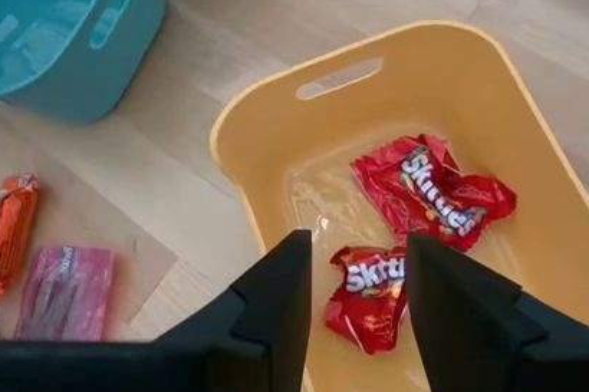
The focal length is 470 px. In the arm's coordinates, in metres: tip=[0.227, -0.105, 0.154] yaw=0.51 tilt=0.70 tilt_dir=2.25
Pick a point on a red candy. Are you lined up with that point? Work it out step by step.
Red candy: pixel (367, 305)
Spot straight below the gripper: (378, 288)
Gap right in the picture ≈ -0.006 m
Gap up in the picture ≈ -0.008 m
Picture right, in the arm's axes = (cos(yaw), sin(yaw)) = (cos(0.51), sin(0.51)) = (0.873, 0.488)
Picture up, in the arm's axes = (-sin(yaw), cos(yaw)) = (-0.488, 0.873)
Move = gap right × picture right + gap up × picture up = -0.006 × (0.873, 0.488) + (-0.008) × (-0.488, 0.873) = (-0.001, -0.010) m
New position = tip + move = (0.227, -0.105) + (-0.001, -0.010) = (0.226, -0.115) m
Length of the move = √((-0.001)² + (-0.010)²) = 0.010 m
Lined up (within 0.02 m)? 0.010 < 0.02, so yes
